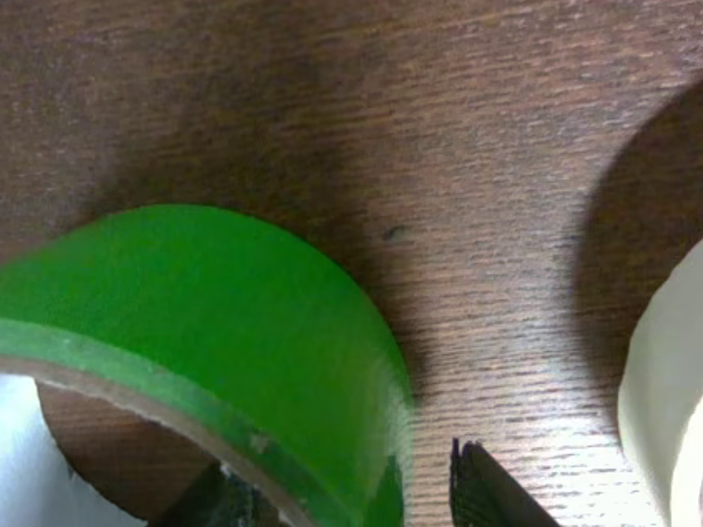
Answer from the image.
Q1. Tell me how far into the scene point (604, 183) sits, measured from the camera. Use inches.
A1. 3.6 in.

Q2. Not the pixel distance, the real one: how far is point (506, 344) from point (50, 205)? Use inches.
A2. 3.7 in.

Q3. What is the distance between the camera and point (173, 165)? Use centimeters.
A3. 10.0 cm.

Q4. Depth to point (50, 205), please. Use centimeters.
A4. 10.6 cm.

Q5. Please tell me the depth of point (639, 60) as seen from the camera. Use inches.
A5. 3.4 in.

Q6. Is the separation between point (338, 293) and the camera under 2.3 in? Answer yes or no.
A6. No.

